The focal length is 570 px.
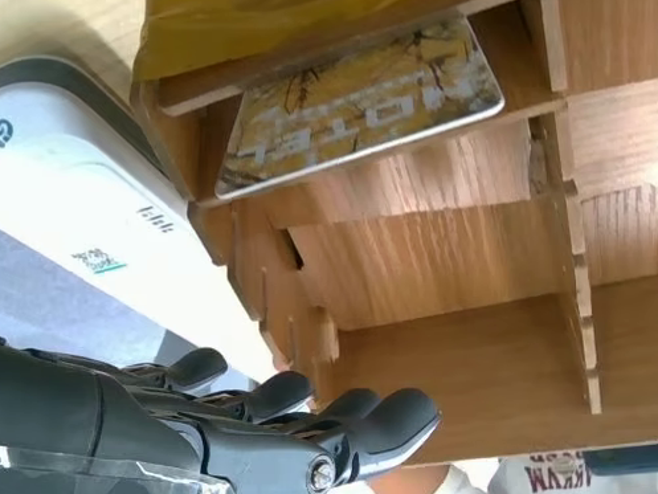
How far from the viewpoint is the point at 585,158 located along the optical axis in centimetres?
18.4

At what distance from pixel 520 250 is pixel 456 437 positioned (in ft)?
0.251

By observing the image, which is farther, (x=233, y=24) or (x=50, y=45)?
(x=50, y=45)

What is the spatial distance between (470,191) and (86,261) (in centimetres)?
20.5

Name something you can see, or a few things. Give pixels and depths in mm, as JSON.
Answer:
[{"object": "gold patterned key card", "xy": [359, 103], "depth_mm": 113}, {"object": "reader", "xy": [41, 199], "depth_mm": 243}, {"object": "box", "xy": [649, 330], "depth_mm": 221}]

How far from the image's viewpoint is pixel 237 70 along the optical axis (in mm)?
141

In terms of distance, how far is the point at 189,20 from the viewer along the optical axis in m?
0.153

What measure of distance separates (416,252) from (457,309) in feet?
0.126

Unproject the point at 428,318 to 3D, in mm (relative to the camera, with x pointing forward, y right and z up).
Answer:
(252, 43, -31)

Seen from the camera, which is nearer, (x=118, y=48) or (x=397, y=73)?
(x=397, y=73)

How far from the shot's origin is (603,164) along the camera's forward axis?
18.5cm

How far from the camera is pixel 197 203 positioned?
156 mm

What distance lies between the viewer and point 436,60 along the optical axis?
116 mm

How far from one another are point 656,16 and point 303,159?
0.341 ft

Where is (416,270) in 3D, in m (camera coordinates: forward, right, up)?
(0.234, 0.035, -0.010)

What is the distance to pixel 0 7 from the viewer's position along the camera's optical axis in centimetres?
19.9

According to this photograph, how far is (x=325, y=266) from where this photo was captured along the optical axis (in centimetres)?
23.5
